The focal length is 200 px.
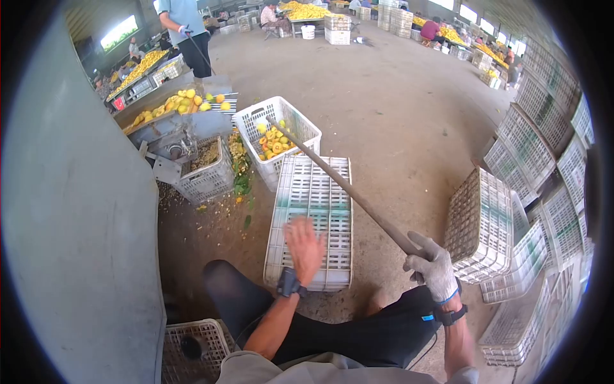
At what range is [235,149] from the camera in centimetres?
128.2

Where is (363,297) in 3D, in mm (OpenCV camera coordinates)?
(258, 425, 695)

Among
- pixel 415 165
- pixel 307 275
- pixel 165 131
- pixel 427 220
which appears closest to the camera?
pixel 307 275

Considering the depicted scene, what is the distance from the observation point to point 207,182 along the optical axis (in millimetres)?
1007

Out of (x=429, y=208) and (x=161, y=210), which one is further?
(x=161, y=210)

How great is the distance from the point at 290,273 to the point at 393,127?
131.9cm

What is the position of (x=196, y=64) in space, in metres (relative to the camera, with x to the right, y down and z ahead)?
(-0.866, -1.081, 1.213)

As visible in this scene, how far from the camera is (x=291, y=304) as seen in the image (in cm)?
41.5

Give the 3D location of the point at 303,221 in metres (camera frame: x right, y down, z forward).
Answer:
(0.010, 0.073, 0.516)

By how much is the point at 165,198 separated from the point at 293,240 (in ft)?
3.73

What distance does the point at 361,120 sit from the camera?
53.58 inches

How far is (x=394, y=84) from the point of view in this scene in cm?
171.6

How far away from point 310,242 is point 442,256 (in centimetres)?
32.1

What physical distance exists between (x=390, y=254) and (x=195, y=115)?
111.8 cm

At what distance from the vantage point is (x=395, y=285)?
0.77 meters

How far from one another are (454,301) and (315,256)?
35.6 cm

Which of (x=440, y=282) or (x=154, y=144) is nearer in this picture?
(x=440, y=282)

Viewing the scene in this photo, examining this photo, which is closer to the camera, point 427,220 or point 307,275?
point 307,275

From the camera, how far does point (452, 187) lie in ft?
3.11

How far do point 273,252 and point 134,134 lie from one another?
84.9cm

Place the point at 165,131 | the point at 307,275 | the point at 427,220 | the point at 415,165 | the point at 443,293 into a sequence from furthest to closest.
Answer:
1. the point at 415,165
2. the point at 427,220
3. the point at 165,131
4. the point at 307,275
5. the point at 443,293

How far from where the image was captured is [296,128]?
1.21 m

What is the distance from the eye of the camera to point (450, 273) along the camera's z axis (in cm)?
27.2
